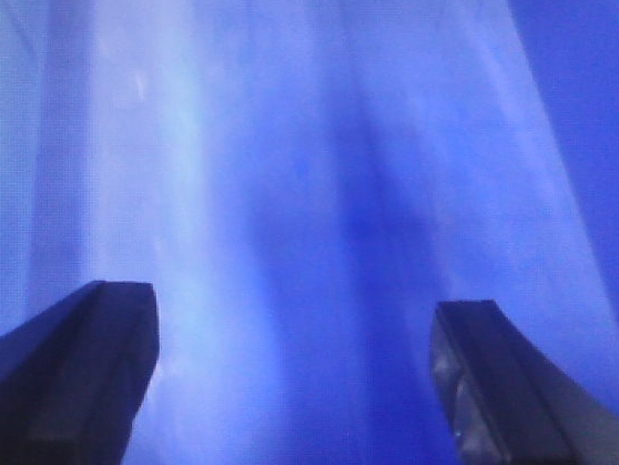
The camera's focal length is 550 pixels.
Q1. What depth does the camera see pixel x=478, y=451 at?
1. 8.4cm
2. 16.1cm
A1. 1

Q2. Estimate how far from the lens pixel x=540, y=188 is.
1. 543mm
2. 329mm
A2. 2

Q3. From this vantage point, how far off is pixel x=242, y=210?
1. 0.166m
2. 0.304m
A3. 2

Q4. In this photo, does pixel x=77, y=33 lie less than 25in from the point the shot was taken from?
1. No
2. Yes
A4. 2

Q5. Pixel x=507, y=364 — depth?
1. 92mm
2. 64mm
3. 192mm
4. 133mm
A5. 1

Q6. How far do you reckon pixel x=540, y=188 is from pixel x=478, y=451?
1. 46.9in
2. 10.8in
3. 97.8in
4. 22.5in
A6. 2

